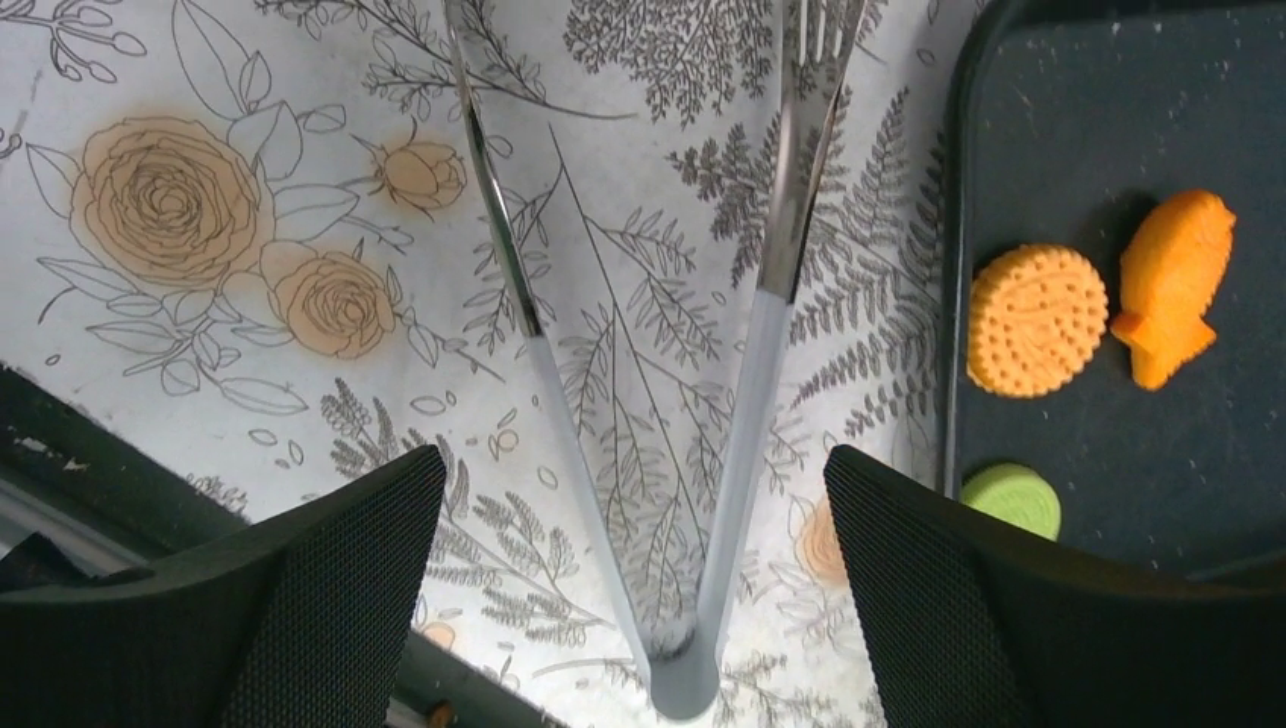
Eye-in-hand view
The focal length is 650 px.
| width across the orange fish at <1176, 257> | 2.7 centimeters |
| the orange fish at <1176, 257> measured length | 6.5 centimeters |
| depth reading for the black tray at <1118, 97> | 19.6 centimeters |
